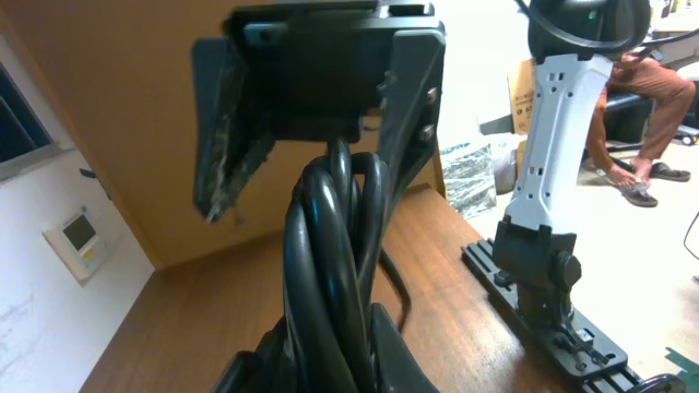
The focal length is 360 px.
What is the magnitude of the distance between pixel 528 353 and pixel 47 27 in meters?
1.099

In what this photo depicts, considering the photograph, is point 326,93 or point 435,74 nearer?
point 435,74

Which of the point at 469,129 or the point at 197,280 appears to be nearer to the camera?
the point at 197,280

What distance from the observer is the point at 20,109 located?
0.813 meters

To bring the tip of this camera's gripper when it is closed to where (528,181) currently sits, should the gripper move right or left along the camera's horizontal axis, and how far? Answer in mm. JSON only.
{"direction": "right", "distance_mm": 213}

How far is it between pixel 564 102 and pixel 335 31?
1.113 feet

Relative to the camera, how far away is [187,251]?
994mm

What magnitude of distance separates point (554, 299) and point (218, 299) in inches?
25.39

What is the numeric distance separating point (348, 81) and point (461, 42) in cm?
242.0

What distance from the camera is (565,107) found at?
0.388 metres

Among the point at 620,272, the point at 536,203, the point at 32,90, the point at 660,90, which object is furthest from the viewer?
the point at 660,90

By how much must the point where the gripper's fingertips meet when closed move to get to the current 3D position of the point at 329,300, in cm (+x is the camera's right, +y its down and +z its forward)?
(-0.3, -1.4, -2.7)

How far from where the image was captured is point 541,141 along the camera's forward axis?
1.343 ft

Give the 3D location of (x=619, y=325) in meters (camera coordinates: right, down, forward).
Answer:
(1.021, 0.488, 1.328)

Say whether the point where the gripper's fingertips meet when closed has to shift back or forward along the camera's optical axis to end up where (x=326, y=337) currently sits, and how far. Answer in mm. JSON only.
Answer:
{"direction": "back", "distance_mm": 32}

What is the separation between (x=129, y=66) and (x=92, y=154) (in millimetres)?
243

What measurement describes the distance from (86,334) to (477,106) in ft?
7.946

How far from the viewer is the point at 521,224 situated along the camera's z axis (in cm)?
42.9

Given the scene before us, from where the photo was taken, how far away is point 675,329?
125.6 centimetres

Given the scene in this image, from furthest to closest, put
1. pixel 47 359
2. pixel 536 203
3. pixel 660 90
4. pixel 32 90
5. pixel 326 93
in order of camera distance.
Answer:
1. pixel 660 90
2. pixel 32 90
3. pixel 47 359
4. pixel 536 203
5. pixel 326 93

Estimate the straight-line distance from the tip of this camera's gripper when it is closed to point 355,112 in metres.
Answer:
0.119

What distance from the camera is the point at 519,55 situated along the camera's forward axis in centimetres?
236.1

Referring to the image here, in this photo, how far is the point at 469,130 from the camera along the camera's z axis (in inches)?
94.70

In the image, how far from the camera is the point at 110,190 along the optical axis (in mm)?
905

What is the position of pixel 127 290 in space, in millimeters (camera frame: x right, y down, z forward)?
(-541, 228, 852)

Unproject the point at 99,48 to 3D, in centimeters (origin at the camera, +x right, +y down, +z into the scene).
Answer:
(-56.2, -33.4, 78.8)

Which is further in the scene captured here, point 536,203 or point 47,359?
point 47,359
